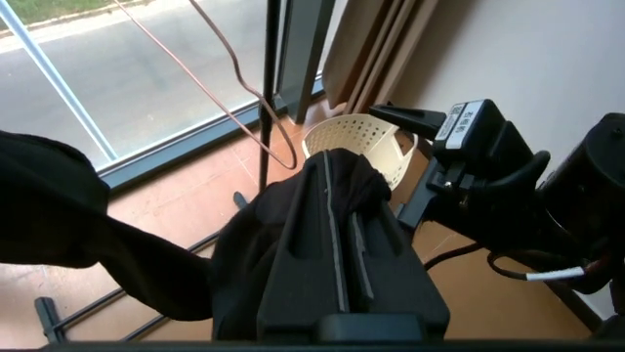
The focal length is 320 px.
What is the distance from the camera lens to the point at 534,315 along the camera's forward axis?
1.253 metres

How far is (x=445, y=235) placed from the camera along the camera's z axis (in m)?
1.377

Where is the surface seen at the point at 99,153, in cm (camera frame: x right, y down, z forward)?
(-85.3, -9.4, 126.5)

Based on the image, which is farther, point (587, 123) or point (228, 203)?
point (228, 203)

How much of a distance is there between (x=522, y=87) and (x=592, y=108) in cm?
19.3

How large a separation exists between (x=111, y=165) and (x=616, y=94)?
1713mm

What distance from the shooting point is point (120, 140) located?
4.193 feet

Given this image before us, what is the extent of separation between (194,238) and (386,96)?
0.997 metres

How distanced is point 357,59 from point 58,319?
145.2 centimetres

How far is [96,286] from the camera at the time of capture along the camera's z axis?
1138mm

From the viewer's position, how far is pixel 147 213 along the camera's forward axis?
125.8cm

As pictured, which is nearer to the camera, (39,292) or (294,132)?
(39,292)

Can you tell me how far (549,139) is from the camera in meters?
1.035

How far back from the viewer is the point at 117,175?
1284mm

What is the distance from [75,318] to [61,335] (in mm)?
59

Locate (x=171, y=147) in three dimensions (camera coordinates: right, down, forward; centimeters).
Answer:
(-61.4, -12.9, 139.4)

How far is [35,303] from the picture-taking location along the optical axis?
3.493 feet

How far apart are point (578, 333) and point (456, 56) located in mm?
1204

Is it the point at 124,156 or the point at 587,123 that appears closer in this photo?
the point at 587,123

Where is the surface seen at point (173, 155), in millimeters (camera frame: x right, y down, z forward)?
(-595, -88, 1371)

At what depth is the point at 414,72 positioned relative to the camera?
4.422 feet
